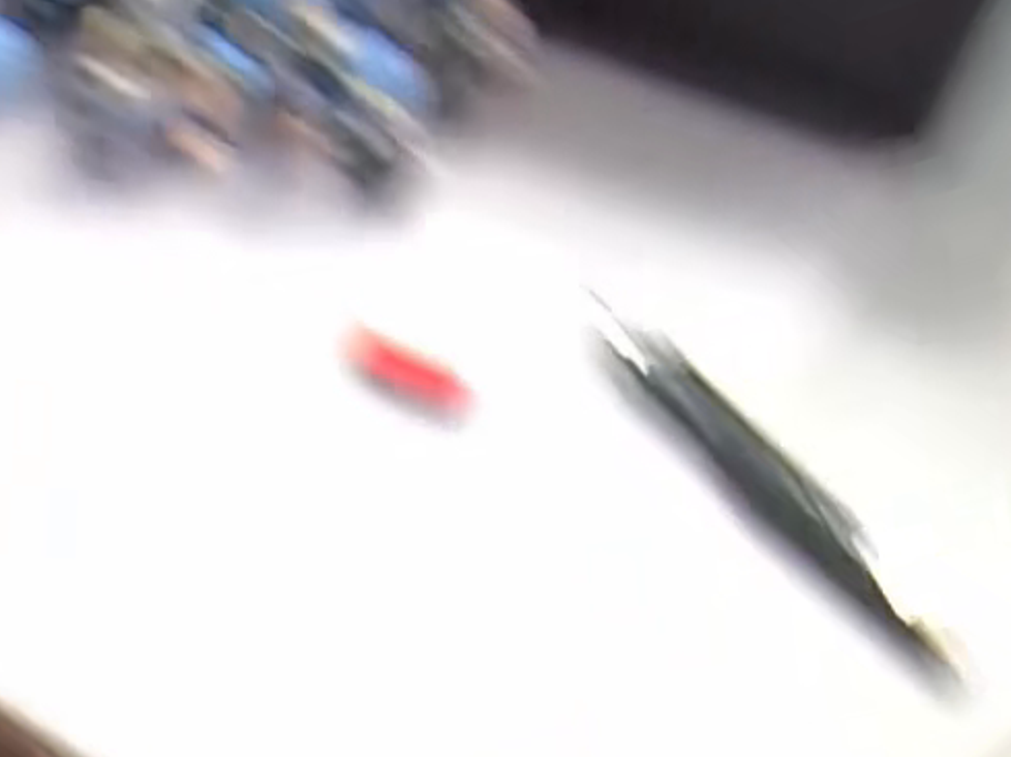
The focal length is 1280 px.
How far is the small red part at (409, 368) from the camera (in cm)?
36.7
